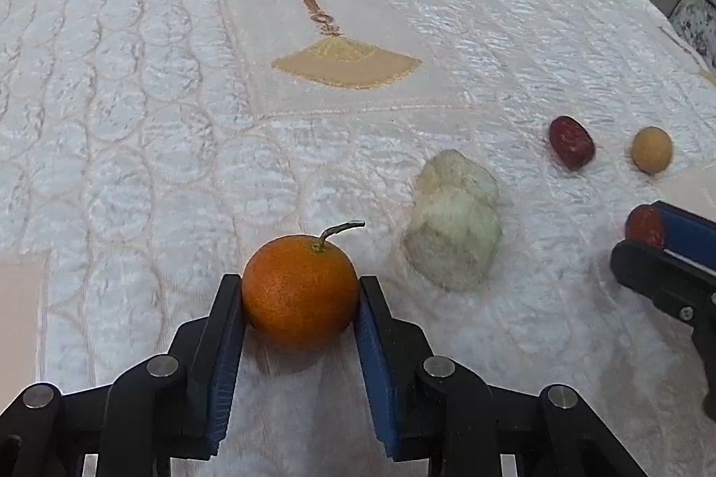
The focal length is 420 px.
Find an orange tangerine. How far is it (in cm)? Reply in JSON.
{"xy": [300, 292], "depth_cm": 10.1}
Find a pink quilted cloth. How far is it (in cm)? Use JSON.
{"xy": [100, 100], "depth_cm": 18.3}
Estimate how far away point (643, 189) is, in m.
0.169
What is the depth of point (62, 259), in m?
0.135
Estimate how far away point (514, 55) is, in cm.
22.3
